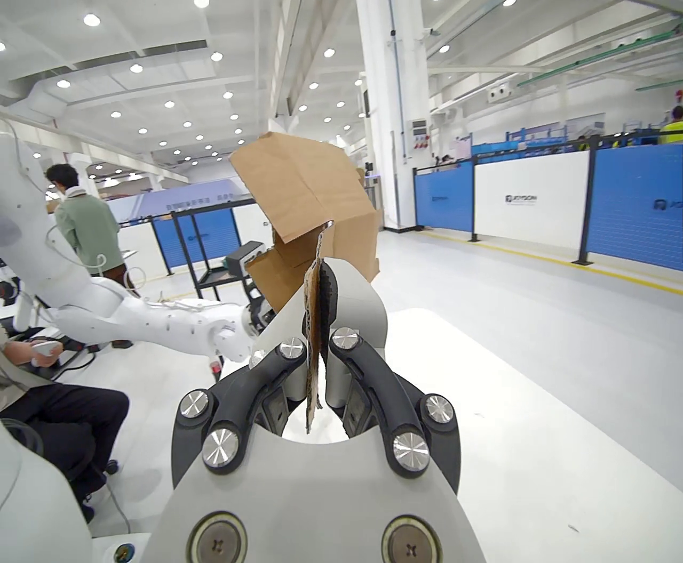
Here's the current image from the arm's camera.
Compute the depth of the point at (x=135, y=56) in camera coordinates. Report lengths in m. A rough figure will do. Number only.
3.49
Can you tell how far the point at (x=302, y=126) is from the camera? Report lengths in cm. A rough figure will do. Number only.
579
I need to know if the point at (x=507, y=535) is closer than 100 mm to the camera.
no
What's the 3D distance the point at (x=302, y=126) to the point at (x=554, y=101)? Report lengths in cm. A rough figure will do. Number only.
474
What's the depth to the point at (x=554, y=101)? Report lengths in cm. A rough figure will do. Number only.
364
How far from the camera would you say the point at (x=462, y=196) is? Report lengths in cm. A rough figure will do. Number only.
324
